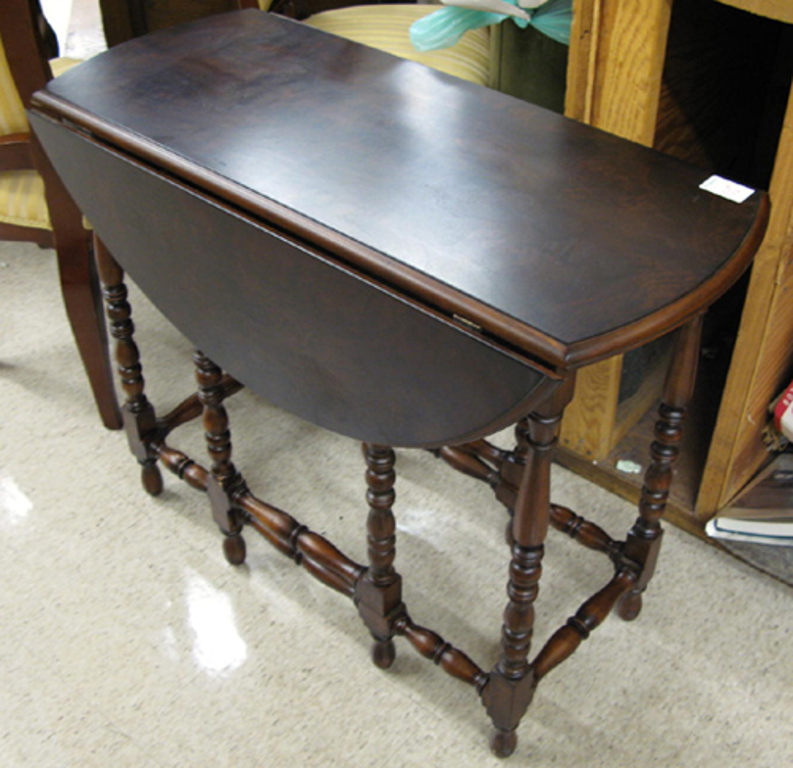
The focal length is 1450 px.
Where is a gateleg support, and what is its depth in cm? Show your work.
Position in the image: (524, 570)
Edge pixels: (501, 754), (562, 380)
Apparent size = sqrt((562 - 501)^2 + (754 - 380)^2) = 379 px
Real size: about 46.3 cm
Distance from the camera = focal length * real size / apparent size = 1450 * 46.3 / 379 = 177.1 cm
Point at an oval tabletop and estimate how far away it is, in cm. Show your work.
Position in the image: (425, 183)
Edge pixels: (76, 69), (724, 284)
Apparent size = sqrt((724 - 76)^2 + (284 - 69)^2) = 683 px
Real size: about 82.7 cm
Distance from the camera = focal length * real size / apparent size = 1450 * 82.7 / 683 = 175.6 cm
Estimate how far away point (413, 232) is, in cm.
165.8
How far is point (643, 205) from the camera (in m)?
1.698
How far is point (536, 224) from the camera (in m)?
1.669
